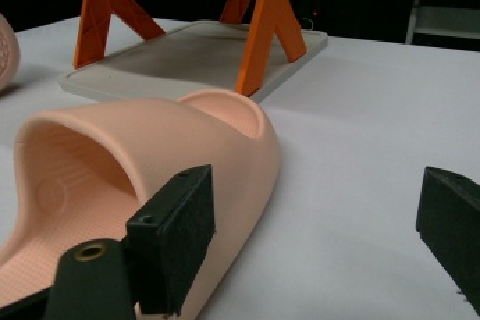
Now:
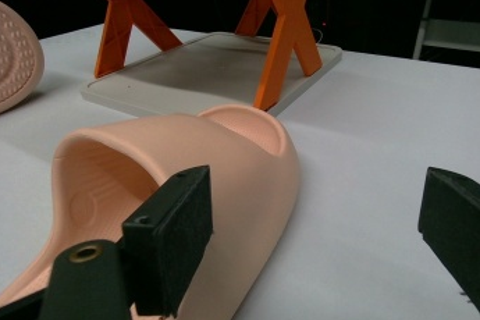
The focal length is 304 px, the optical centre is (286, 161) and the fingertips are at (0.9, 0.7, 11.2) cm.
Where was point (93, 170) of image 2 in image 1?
[62, 156]
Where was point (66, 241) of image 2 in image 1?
[33, 229]
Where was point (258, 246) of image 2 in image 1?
[234, 228]
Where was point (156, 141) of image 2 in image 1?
[126, 125]
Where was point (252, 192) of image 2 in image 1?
[226, 174]
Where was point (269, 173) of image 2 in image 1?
[246, 156]
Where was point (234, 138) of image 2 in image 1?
[211, 122]
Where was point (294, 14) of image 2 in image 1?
out of view
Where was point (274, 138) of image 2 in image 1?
[253, 122]
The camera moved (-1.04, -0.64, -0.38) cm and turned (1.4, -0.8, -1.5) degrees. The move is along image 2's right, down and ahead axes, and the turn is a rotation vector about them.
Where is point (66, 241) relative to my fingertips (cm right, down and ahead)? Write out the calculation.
Same point in image 1: (33, 229)
Lens distortion: small
With the camera's turn undone = (33, 229) rotated by (-1.4, 0.8, 1.5) degrees = (37, 229)
Shift in x = 37 - 66 = -29 px
Pixels from centre = 37 - 286 = -249 px
Depth = (focal length * move right - pixels from centre * move ahead) / shift = (304 * (-1.04) - (-249) * (-0.38)) / (-29) = (-316.16 - 94.62) / (-29) = -410.78 / (-29) = 14.2 cm
Right of the camera = (x - centre x) * depth / focal length = (66 - 286) * 14.2 / 304 = -10.3 cm
Down from the camera = (y - centre y) * depth / focal length = (241 - 161) * 14.2 / 304 = 3.7 cm
Offset = (right, down, depth) - fingertips = (-10.3, 3.7, 14.2) - (0.9, 0.7, 11.2) = (-11.2, 3.0, 3.0) cm
Is that point where the fingertips would close? no
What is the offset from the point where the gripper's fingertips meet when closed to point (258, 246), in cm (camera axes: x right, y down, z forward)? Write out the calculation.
Same point in image 1: (234, 228)
Lens distortion: small
With the camera's turn undone = (234, 228) rotated by (-1.4, 0.8, 1.5) degrees = (236, 234)
Shift in x = 236 - 258 = -22 px
Pixels from centre = 236 - 286 = -50 px
Depth = (focal length * move right - pixels from centre * move ahead) / shift = (304 * (-1.04) - (-50) * (-0.38)) / (-22) = (-316.16 - 19) / (-22) = -335.16 / (-22) = 15.2 cm
Right of the camera = (x - centre x) * depth / focal length = (258 - 286) * 15.2 / 304 = -1.4 cm
Down from the camera = (y - centre y) * depth / focal length = (246 - 161) * 15.2 / 304 = 4.2 cm
Offset = (right, down, depth) - fingertips = (-1.4, 4.2, 15.2) - (0.9, 0.7, 11.2) = (-2.3, 3.5, 4.0) cm
Is that point where the fingertips would close? no
